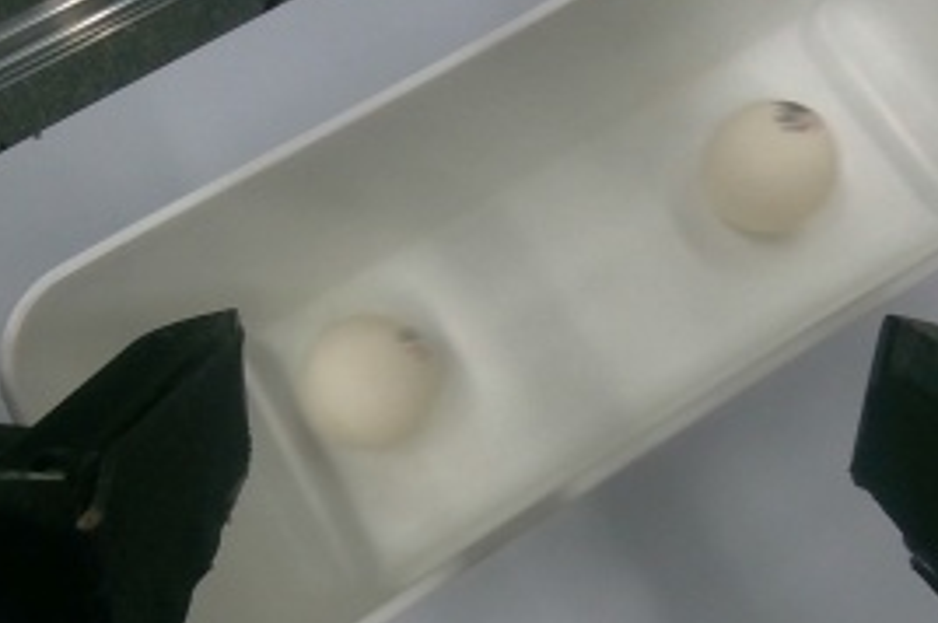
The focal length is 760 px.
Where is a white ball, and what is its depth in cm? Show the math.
Location: (771, 148)
Opposite edges: (770, 103), (770, 232)
Apparent size = 232 - 103 = 129 px
Physical size ≈ 4.1 cm
Distance from the camera = focal length * physical size / apparent size = 760 * 4.1 / 129 = 24.2 cm
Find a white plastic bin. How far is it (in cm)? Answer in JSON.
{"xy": [484, 211], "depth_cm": 25.4}
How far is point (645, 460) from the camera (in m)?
0.239
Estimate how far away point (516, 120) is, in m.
0.213
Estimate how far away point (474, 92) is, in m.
0.184
